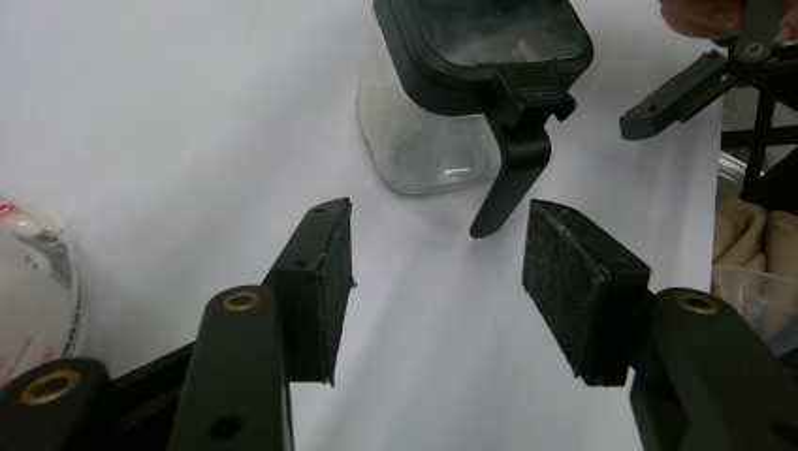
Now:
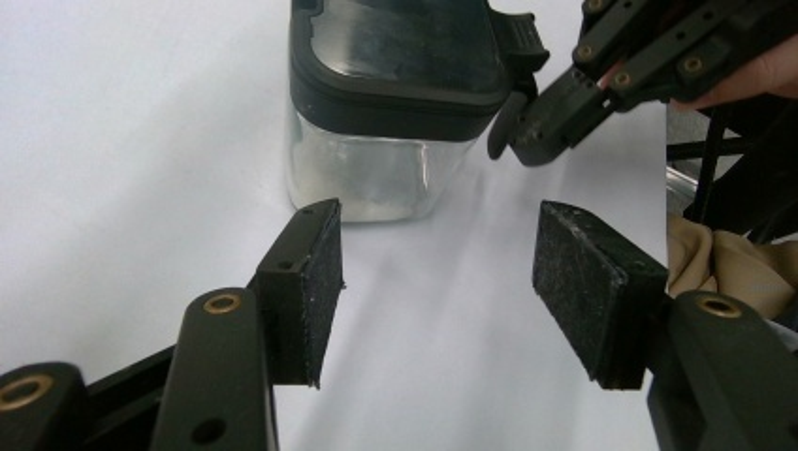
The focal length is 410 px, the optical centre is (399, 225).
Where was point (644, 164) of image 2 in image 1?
[696, 142]
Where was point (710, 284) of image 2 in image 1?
[757, 261]
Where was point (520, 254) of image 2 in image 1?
hidden
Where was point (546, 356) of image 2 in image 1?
hidden
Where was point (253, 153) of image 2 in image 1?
[332, 124]
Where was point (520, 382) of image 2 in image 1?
hidden
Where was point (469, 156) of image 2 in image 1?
hidden
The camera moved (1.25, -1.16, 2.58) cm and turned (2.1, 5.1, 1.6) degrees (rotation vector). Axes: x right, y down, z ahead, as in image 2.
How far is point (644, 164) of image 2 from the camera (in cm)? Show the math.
In image 1: (696, 142)
Lens distortion: small
Without the rotation = (696, 142) rotated by (-2.1, -5.1, -1.6) degrees = (640, 155)
Disparity in y = 155 - 164 = -9 px, too small to triangulate
Depth by eye ≈ 27.4 cm
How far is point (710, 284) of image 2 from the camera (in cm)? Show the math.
In image 1: (757, 261)
Lens distortion: small
Without the rotation = (757, 261) rotated by (-2.1, -5.1, -1.6) degrees = (699, 264)
Disparity in y = 264 - 284 = -20 px
Pixels from centre = 264 - 225 = 39 px
Depth = (focal length * move down - pixels from centre * move ahead) / disparity = (410 * (-1.16) - 39 * 2.58) / (-20) = (-475.6 - 100.62) / (-20) = -576.22 / (-20) = 28.8 cm
